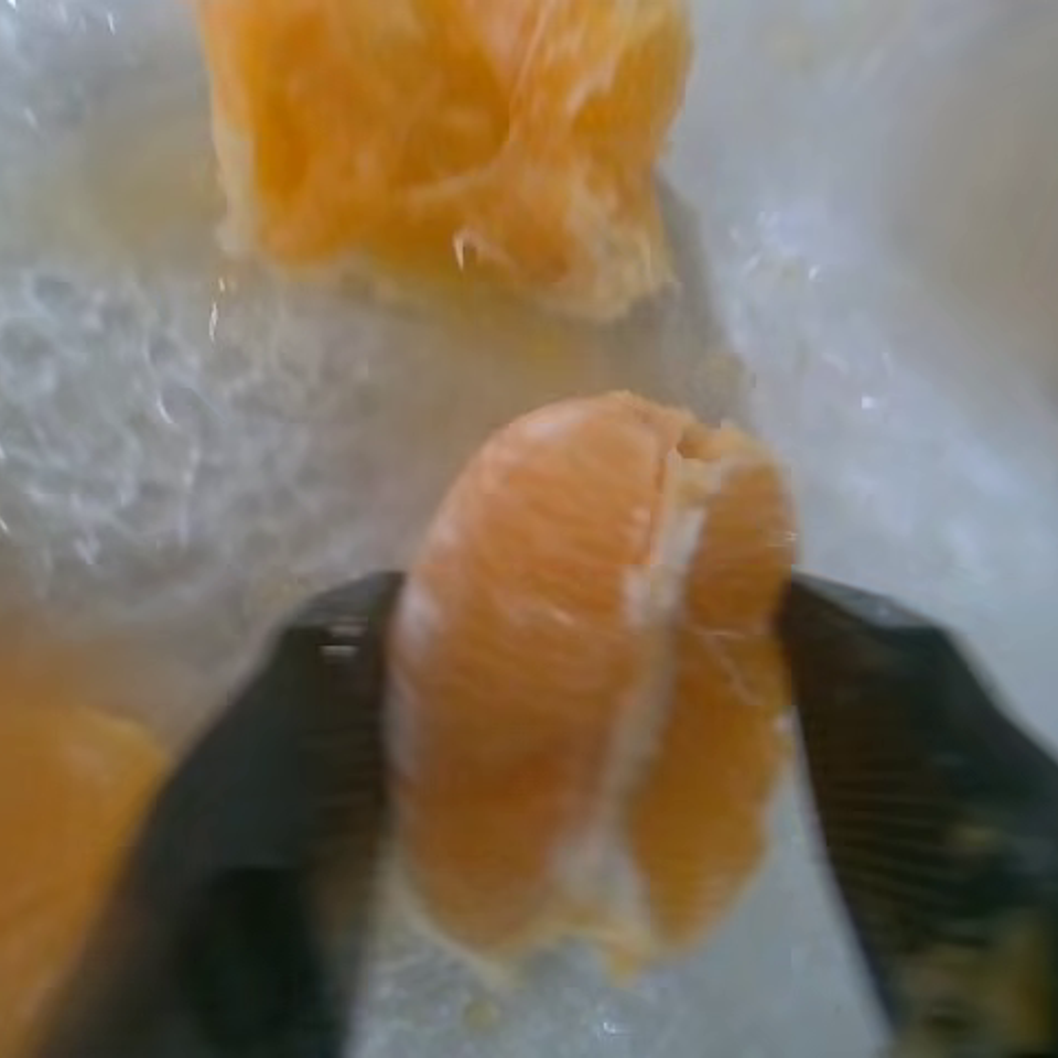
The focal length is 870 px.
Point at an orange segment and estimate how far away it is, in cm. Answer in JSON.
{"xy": [428, 137], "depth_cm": 8.7}
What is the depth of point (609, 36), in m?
0.085
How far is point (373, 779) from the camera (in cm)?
8.7
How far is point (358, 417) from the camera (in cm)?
10.5
